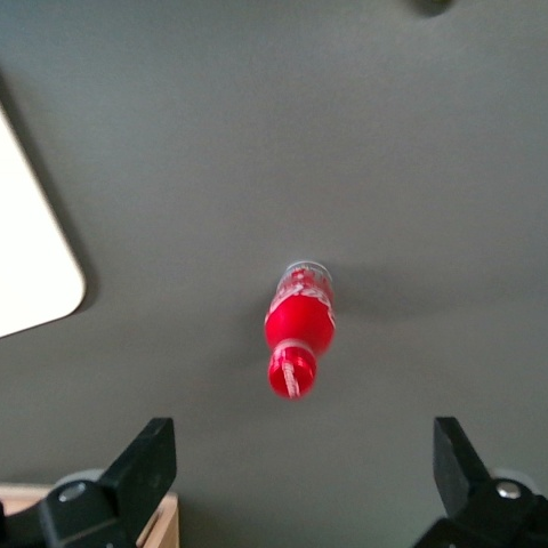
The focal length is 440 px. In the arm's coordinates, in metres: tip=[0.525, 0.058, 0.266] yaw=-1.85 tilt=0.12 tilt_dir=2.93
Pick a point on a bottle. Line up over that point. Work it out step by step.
Bottle: pixel (300, 319)
Going straight down, the gripper lands at: (312, 291)
Gap right in the image ≈ -0.006 m
Gap up in the image ≈ -0.008 m
Image right, in the arm's axes = (cos(yaw), sin(yaw)) = (cos(-1.85), sin(-1.85)) = (-0.276, -0.961)
Image up, in the arm's axes = (-sin(yaw), cos(yaw)) = (0.961, -0.276)
Move = gap right · image right + gap up · image up = -0.006 · (-0.276, -0.961) + (-0.008) · (0.961, -0.276) = (-0.006, 0.008) m
New position = tip + move = (0.525, 0.058) + (-0.006, 0.008) = (0.519, 0.066) m
Distance to move = √((-0.006)² + 0.008²) = 0.010 m
Lined up before moving (within 0.02 m)? 0.010 < 0.02, so yes
